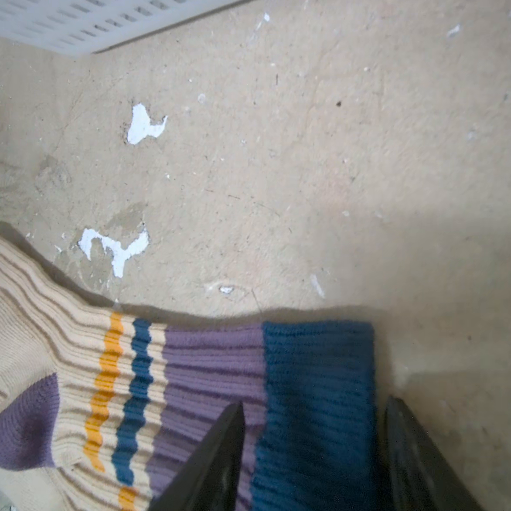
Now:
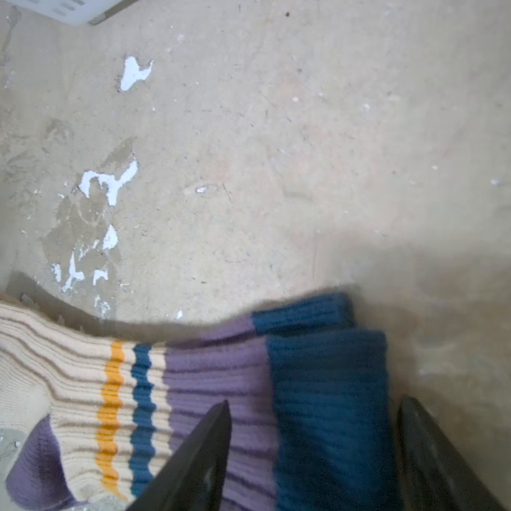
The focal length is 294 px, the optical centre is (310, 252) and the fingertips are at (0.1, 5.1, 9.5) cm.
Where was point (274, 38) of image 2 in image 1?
[321, 130]
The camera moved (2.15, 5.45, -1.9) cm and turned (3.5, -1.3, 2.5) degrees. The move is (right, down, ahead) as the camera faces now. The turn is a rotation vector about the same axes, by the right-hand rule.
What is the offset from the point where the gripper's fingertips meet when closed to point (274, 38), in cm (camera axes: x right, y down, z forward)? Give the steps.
Same point in image 1: (321, 130)
Lens distortion: small
Without the rotation = (321, 130) rotated by (-3.5, 1.3, -2.5) degrees = (323, 150)
Disparity in y = 150 - 38 = 112 px
Pixels from centre = 150 - 252 = -102 px
Depth = (focal length * move down - pixels from centre * move ahead) / disparity = (294 * 5.45 - (-102) * (-1.9)) / 112 = (1602.3 - 193.8) / 112 = 1408.5 / 112 = 12.6 cm
Right of the camera ≈ -1.5 cm
Down from the camera ≈ -8.6 cm
From the fingertips = (right, down, depth) - fingertips = (-1.5, -8.6, 12.6) - (0.1, 5.1, 9.5) = (-1.6, -13.7, 3.1) cm
If I closed now, would that point be between the fingertips? no
